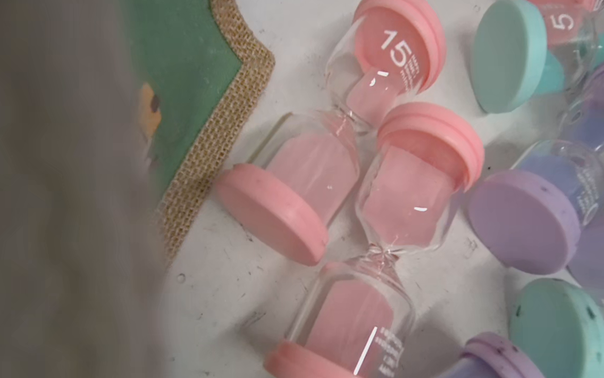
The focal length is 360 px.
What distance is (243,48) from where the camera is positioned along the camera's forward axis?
7.62 inches

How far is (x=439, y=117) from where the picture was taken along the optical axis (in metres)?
0.156

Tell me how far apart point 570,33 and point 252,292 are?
0.213m

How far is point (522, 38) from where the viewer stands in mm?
186

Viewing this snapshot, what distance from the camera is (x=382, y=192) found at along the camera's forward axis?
160mm

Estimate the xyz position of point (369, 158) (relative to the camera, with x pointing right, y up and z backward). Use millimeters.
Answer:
(36, 13, -183)

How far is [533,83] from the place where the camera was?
0.614 feet

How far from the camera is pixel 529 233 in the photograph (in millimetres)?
155

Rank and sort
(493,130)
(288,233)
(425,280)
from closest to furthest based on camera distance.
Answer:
(288,233) → (425,280) → (493,130)

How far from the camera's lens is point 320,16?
0.239 m

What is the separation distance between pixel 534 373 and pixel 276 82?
181 millimetres

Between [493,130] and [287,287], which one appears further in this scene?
[493,130]

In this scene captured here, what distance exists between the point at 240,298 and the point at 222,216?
4.0cm

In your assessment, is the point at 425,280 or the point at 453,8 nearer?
the point at 425,280

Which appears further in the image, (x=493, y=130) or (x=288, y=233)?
(x=493, y=130)

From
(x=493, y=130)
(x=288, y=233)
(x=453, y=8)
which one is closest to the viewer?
(x=288, y=233)

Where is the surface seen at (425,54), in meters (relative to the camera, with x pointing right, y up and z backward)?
(0.062, 0.061, -0.181)

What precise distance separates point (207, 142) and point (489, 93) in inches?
6.39

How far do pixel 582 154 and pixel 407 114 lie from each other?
0.289 ft

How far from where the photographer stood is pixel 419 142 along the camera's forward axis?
6.30 inches

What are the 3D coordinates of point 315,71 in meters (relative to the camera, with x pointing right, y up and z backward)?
(0.010, 0.063, -0.221)

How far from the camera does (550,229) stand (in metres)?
0.147

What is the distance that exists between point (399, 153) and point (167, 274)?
121 millimetres
